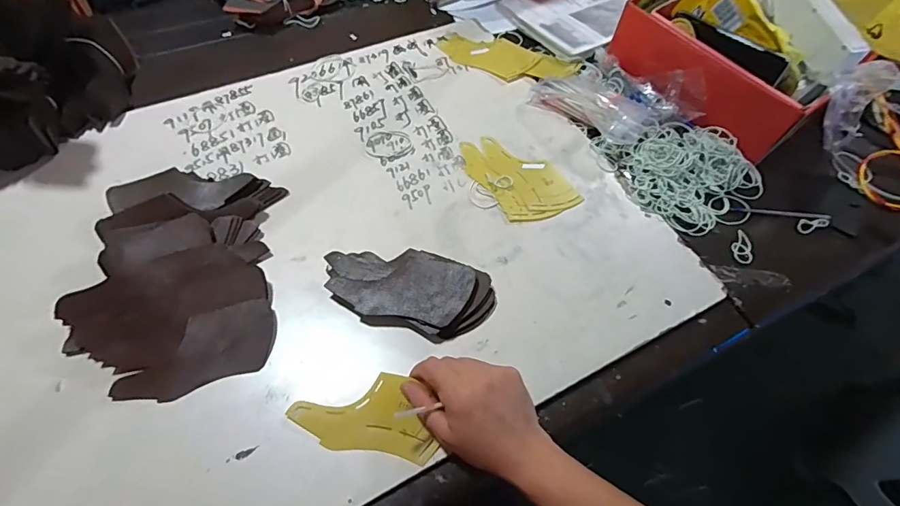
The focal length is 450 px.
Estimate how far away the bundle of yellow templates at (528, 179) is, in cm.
57.7
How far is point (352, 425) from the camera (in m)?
0.415
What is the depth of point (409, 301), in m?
0.463
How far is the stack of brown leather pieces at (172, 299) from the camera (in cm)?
47.1
